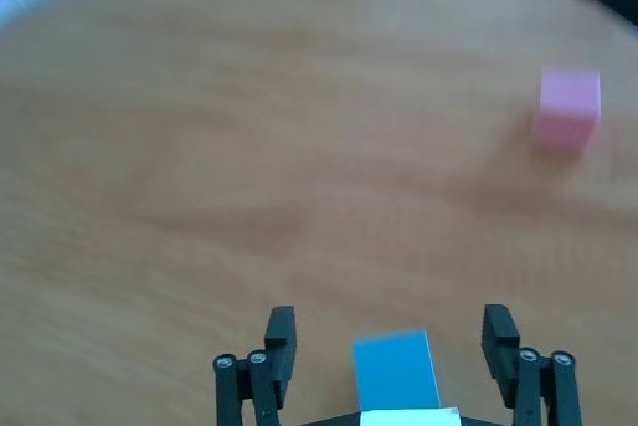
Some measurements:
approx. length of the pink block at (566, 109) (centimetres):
4.6
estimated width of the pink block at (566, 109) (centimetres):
3.1
